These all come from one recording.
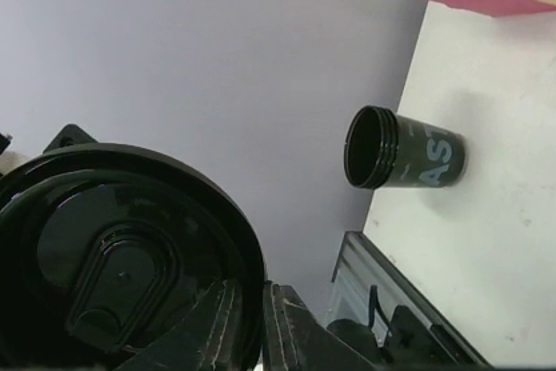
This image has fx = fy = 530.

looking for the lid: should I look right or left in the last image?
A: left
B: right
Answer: A
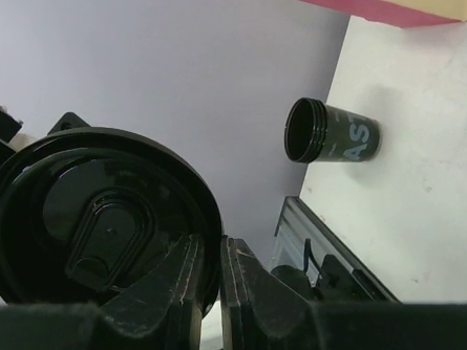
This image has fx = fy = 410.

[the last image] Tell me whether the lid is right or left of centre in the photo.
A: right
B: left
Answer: B
